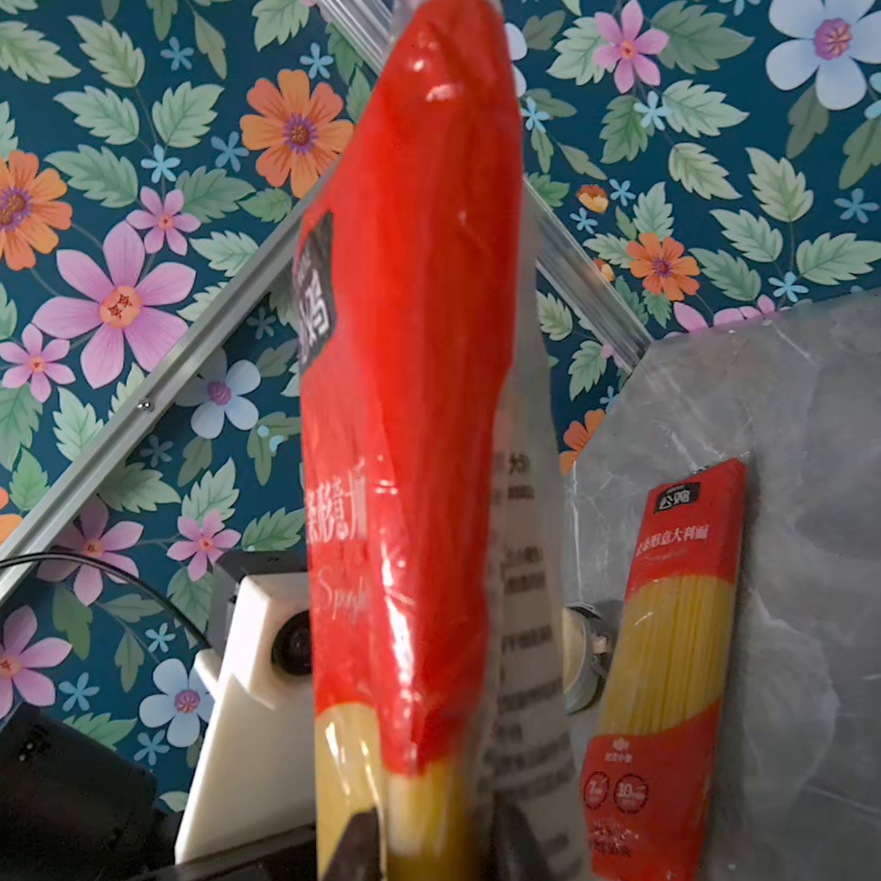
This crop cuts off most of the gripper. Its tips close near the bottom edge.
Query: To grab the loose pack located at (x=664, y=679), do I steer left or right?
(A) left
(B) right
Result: B
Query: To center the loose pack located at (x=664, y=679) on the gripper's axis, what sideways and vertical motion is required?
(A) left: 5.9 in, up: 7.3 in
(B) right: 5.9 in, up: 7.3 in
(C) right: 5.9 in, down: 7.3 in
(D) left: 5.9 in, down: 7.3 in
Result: C
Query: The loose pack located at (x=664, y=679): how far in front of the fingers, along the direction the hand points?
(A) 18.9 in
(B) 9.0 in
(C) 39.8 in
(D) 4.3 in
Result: B
